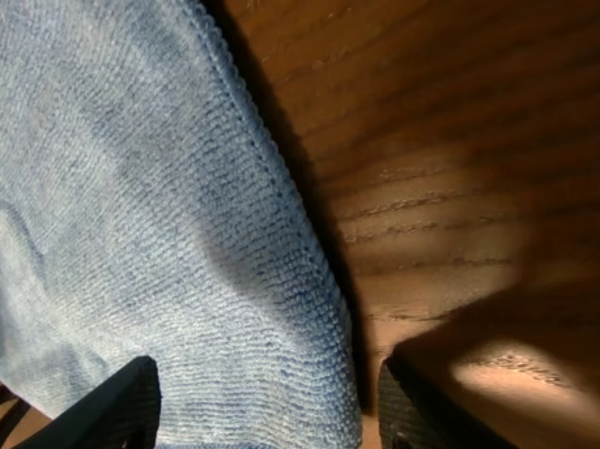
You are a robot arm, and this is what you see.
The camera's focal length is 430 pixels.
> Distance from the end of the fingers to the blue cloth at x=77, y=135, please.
10.3 centimeters
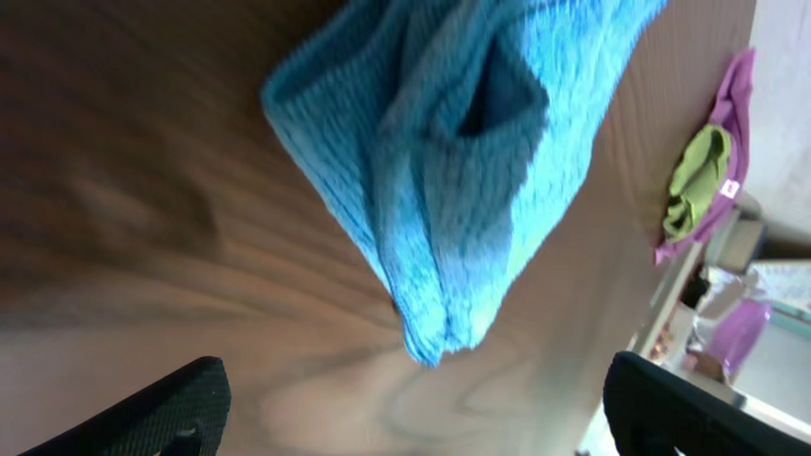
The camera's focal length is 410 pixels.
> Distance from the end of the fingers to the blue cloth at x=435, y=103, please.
6.4 centimeters
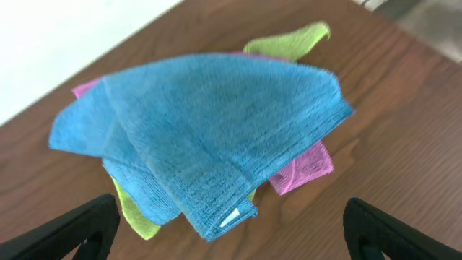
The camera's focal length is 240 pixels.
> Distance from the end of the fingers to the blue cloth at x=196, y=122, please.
14.2 centimeters
